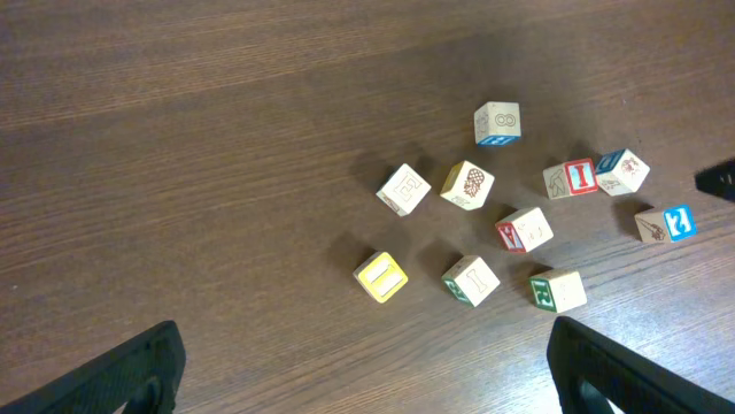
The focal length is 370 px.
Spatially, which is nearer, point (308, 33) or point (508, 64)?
point (308, 33)

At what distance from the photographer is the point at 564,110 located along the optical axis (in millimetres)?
375

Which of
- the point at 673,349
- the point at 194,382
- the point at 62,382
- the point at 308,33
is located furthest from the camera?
the point at 673,349

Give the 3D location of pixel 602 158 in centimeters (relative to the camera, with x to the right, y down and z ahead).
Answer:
(23.3, -5.0, 36.9)

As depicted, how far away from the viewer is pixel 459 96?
0.357 m

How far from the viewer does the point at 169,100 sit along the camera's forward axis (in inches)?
12.20

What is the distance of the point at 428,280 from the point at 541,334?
0.119 metres

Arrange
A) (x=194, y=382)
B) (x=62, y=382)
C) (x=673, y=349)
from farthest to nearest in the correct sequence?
(x=673, y=349) > (x=194, y=382) > (x=62, y=382)

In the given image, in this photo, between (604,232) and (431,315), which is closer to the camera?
(431,315)

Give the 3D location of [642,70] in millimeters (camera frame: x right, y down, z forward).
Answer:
(295, -148, 398)

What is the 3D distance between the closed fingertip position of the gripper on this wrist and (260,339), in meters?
0.233

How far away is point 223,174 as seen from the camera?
0.310 m

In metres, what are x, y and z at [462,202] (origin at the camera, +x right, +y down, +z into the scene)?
(0.082, -0.005, 0.327)

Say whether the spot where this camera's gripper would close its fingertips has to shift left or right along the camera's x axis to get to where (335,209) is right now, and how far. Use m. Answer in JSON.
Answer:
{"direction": "left", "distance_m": 0.028}

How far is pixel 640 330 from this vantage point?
0.361 meters

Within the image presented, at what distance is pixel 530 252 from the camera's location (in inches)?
13.77

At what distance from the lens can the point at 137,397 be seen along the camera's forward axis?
81 mm

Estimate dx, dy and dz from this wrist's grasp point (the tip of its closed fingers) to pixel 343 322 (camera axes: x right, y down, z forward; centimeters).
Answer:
(-2.0, 6.2, 21.8)

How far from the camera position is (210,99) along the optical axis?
1.037ft

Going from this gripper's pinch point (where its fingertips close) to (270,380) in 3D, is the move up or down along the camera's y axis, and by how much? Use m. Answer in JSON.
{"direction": "down", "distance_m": 0.104}

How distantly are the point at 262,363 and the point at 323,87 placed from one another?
23.9 cm

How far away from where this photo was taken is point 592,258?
1.182 ft

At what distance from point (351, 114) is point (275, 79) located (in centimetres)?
7.4

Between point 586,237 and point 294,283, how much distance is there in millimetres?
281

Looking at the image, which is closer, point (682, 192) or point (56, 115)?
point (56, 115)

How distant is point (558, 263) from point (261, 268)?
273 mm

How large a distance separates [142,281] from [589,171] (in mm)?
390
